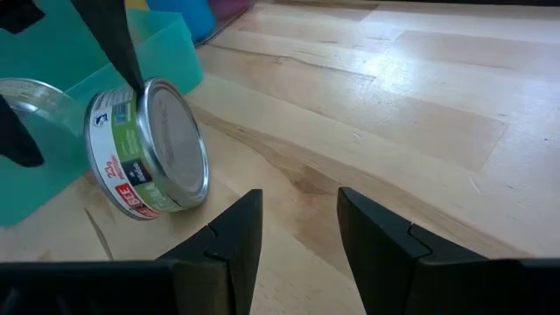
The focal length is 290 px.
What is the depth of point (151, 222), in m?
0.200
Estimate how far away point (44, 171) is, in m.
0.234
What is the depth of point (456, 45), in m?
0.230
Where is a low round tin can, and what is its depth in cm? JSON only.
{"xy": [149, 158], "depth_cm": 14.1}
